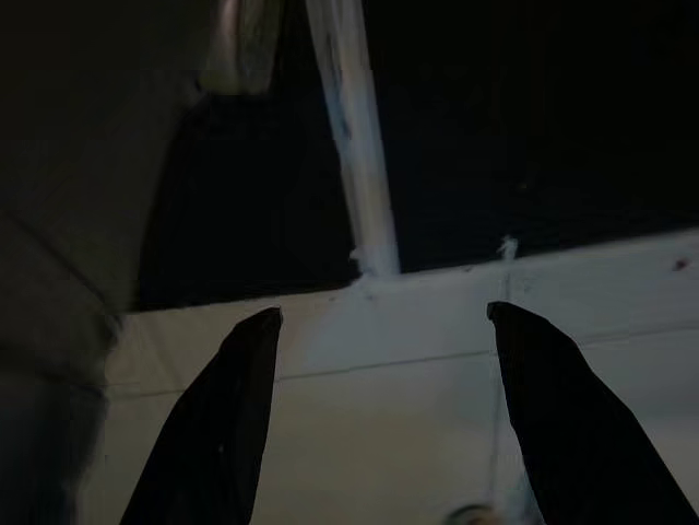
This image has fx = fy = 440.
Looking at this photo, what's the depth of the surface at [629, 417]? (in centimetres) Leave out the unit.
7

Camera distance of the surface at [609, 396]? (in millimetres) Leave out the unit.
75

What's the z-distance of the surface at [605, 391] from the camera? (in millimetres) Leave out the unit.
77

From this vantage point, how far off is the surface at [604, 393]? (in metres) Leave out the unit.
0.08

